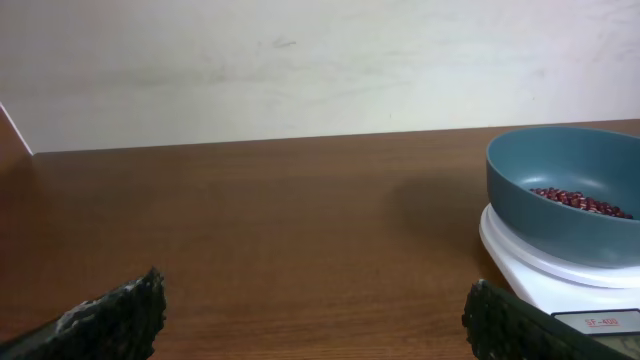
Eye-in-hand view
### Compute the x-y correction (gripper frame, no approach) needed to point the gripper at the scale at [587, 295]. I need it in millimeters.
You'd move 214mm to the right and 124mm down.

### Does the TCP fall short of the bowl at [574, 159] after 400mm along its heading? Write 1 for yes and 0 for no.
0

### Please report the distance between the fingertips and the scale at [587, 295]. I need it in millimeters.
I'd put it at 275mm.

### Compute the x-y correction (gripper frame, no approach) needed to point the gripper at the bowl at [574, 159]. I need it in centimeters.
Move the gripper 27.3cm to the right and 6.0cm down.

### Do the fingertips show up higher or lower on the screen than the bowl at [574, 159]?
The fingertips are lower in the picture.

